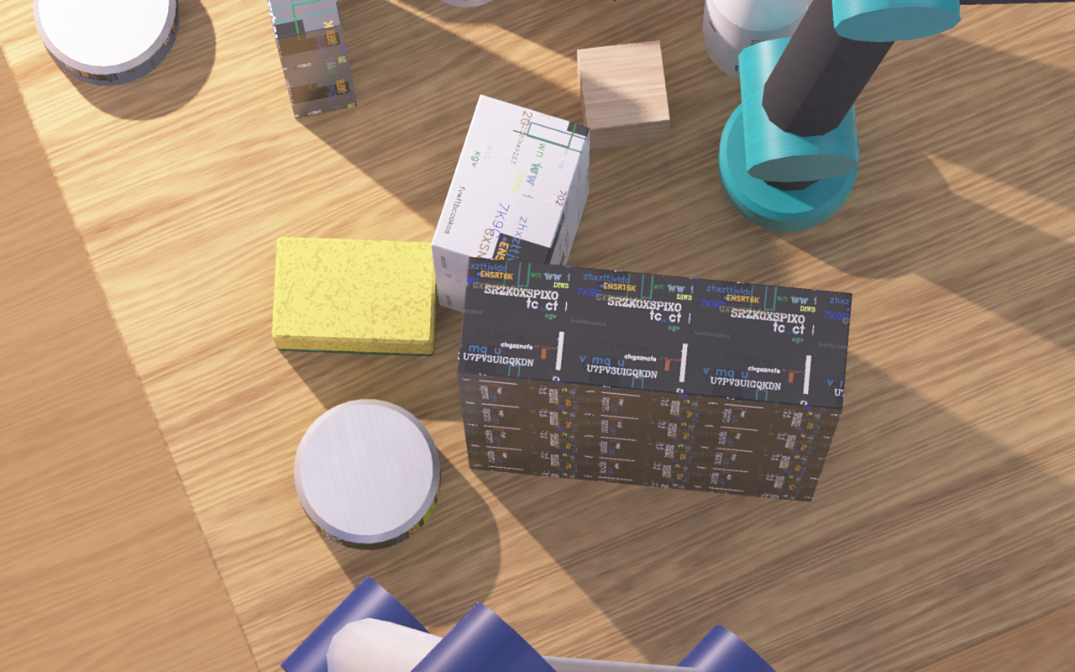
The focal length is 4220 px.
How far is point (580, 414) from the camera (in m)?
2.281
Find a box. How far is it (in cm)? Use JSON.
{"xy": [511, 194], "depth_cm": 235.6}
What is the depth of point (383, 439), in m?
2.454
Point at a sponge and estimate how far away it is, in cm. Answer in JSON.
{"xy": [354, 296], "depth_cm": 246.8}
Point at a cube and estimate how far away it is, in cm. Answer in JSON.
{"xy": [623, 94], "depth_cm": 248.1}
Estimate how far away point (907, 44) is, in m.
2.536
